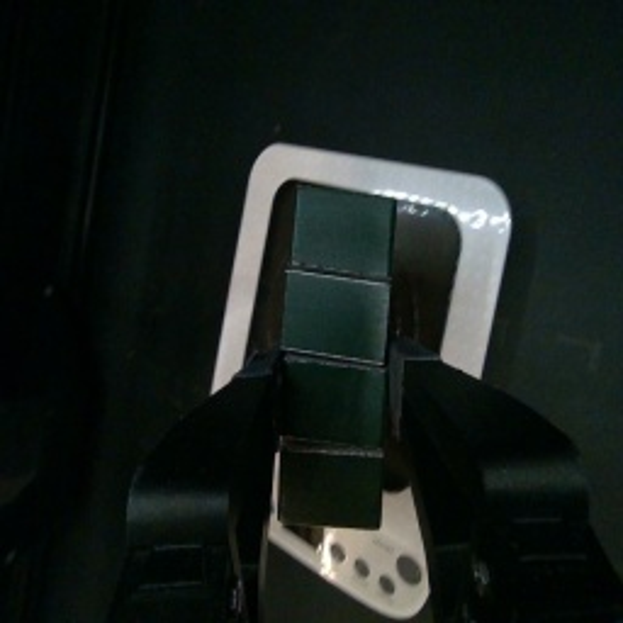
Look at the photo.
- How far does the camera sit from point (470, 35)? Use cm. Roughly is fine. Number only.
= 22
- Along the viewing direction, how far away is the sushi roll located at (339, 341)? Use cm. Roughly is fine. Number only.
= 13
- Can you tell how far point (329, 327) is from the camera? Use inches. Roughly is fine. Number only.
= 5
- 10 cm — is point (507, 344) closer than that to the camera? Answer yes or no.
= No
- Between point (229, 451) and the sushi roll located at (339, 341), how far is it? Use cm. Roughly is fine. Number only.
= 6
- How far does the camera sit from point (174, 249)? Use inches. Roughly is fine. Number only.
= 13
